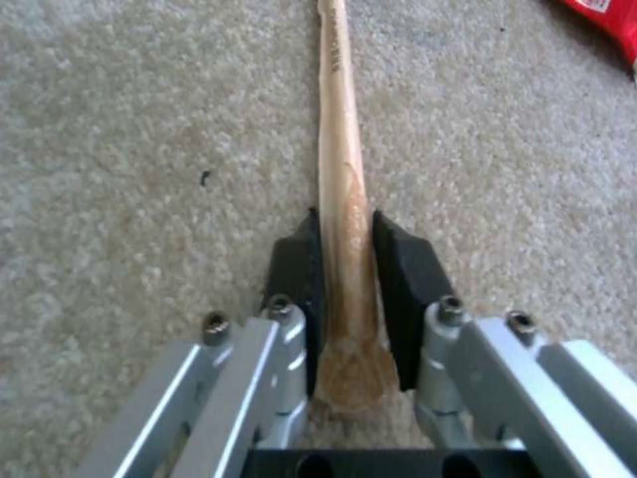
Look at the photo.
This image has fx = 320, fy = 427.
closest to lens, the stick at 338,146 or the spot at pixel 494,415 = the spot at pixel 494,415
the spot at pixel 415,326 depth value = 0.088 meters
point-to-point distance the stick at 338,146–the spot at pixel 618,427 = 0.113 meters
